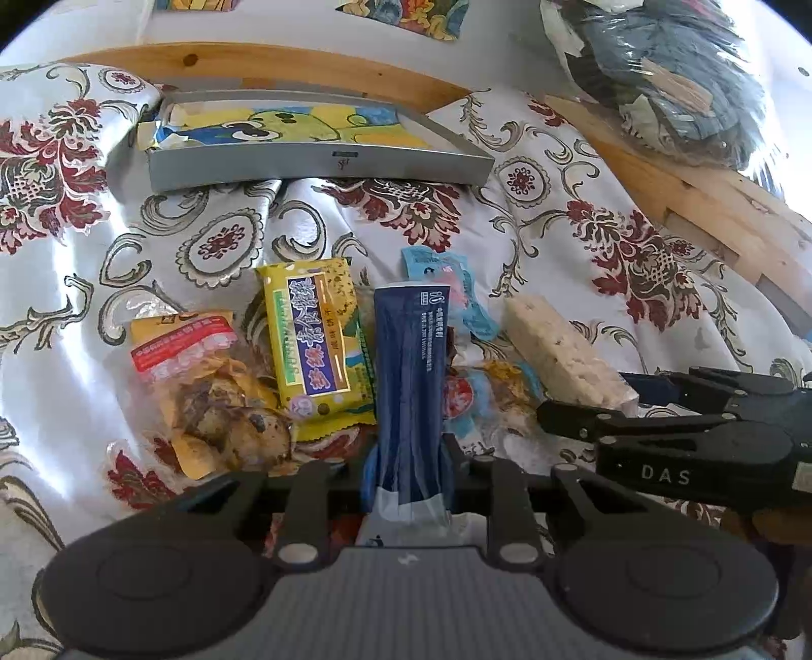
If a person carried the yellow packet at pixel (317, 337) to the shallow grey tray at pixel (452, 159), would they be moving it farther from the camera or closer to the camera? farther
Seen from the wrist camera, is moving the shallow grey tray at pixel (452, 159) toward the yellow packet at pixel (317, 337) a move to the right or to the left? left
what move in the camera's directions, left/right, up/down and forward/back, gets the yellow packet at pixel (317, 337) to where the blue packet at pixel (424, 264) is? 6.1 cm right, 6.2 cm up, 9.8 cm forward
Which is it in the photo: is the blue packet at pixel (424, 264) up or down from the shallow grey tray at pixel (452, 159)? down
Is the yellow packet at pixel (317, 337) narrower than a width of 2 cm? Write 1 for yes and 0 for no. 0
